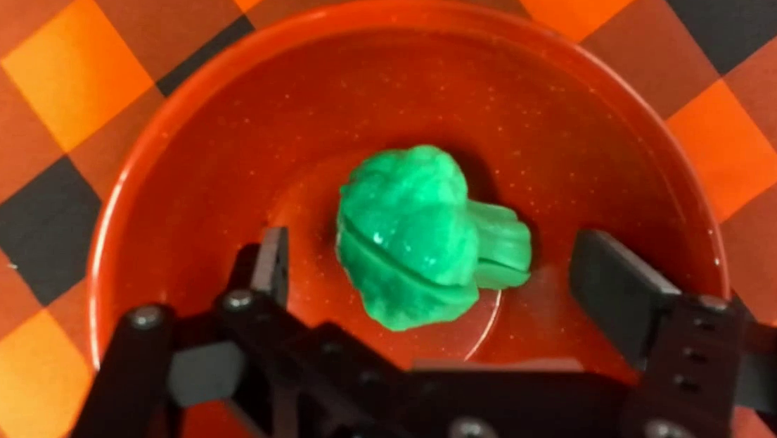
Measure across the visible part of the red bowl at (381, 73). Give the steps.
Real span ≈ 14.4 cm
Edges: (119, 176), (702, 193)
Span in pixels = √((702 − 119)² + (193 − 176)²) = 583 px
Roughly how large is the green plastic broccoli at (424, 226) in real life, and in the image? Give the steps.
Real span ≈ 4.9 cm
Edges: (385, 151), (467, 309)
Span in pixels = √((467 − 385)² + (309 − 151)²) = 178 px
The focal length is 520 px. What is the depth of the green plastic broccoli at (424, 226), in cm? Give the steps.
Distance from the camera = focal length × real span ÷ span in pixels = 520 × 4.9 ÷ 178 = 14.3 cm
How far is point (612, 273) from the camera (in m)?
0.139
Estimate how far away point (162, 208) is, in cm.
14.3
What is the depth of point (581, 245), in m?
0.156
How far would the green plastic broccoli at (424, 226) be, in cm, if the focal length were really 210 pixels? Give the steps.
Distance from the camera = focal length × real span ÷ span in pixels = 210 × 4.9 ÷ 178 = 5.8 cm
